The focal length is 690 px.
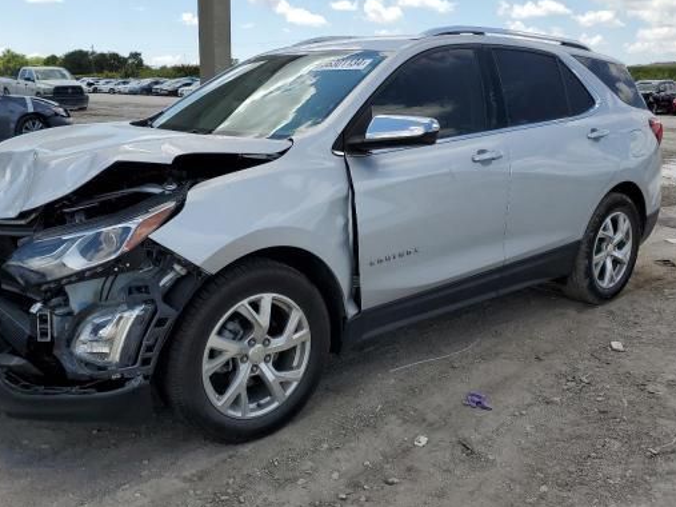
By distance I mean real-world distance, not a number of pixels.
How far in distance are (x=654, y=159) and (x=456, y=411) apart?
9.07 ft

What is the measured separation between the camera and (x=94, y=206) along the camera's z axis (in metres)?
2.85

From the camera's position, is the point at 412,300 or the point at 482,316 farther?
the point at 482,316

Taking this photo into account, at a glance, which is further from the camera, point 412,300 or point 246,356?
point 412,300

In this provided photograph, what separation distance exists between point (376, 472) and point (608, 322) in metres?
2.44

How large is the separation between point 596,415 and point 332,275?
148 cm

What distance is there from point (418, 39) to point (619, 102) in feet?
6.24

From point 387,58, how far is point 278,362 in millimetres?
1654

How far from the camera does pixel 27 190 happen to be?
2.85 metres

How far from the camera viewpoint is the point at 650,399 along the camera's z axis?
363cm

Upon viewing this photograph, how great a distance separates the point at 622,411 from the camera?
138 inches

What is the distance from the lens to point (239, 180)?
2906 millimetres

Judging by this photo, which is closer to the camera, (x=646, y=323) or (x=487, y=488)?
(x=487, y=488)

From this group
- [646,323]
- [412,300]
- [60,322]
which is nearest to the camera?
[60,322]

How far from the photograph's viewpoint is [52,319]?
261cm

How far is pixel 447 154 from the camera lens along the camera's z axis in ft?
12.0

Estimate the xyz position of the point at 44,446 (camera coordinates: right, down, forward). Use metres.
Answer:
(-1.31, 0.86, 3.08)

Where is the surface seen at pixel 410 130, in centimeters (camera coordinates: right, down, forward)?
(33, -57, 319)

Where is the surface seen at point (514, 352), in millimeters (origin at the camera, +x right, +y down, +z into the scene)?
(1045, 589, 4195)

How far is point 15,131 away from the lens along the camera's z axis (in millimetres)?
12484

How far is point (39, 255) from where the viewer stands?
264 centimetres

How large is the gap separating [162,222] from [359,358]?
1.77 meters

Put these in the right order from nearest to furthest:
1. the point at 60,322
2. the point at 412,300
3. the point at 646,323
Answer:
the point at 60,322, the point at 412,300, the point at 646,323
